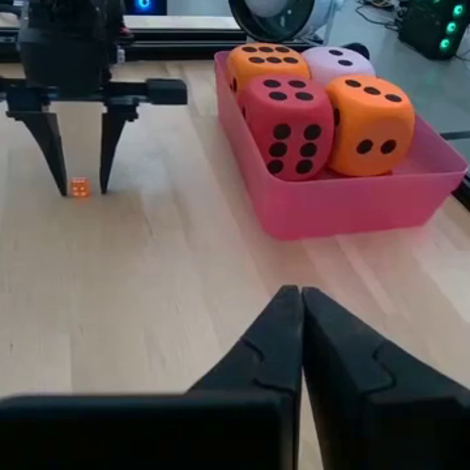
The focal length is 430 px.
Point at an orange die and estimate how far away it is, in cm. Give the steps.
Position in the image: (259, 58)
Opposite edges: (227, 72), (301, 55)
Apparent span = sqrt((301 - 227)^2 + (72 - 55)^2) = 76 px
True span ≈ 8.2 cm
Distance from the camera = focal length * true span / apparent span = 430 * 8.2 / 76 = 46.4 cm
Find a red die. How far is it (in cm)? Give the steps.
Position in the image: (285, 102)
Opposite edges: (271, 75), (316, 173)
Apparent span = sqrt((316 - 271)^2 + (173 - 75)^2) = 108 px
True span ≈ 10.3 cm
Distance from the camera = focal length * true span / apparent span = 430 * 10.3 / 108 = 41.0 cm
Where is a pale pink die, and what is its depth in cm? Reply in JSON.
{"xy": [334, 63], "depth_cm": 45.4}
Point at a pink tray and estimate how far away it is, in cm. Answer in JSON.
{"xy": [332, 204], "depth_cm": 34.7}
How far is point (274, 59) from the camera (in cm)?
44.4
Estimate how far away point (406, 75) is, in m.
3.00
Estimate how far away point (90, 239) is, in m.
0.34
